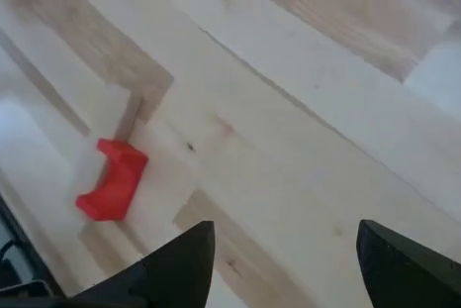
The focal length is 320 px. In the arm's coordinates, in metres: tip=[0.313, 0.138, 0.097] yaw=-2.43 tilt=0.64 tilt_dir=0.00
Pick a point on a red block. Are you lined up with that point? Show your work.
Red block: at (105, 203)
Where the gripper would land if it went straight down: (355, 217)
Gap right in the picture ≈ -0.195 m
Gap up in the picture ≈ 0.005 m
Picture right, in the arm's axes = (cos(yaw), sin(yaw)) = (cos(-2.43), sin(-2.43)) = (-0.757, -0.653)
Picture up, in the arm's axes = (-sin(yaw), cos(yaw)) = (0.653, -0.757)
Move = gap right × picture right + gap up × picture up = -0.195 × (-0.757, -0.653) + 0.005 × (0.653, -0.757) = (0.151, 0.124) m
New position = tip + move = (0.313, 0.138) + (0.151, 0.124) = (0.464, 0.262) m
Length of the move = √(0.151² + 0.124²) = 0.195 m
Lined up (within 0.02 m)? 0.195 ≥ 0.02, so no
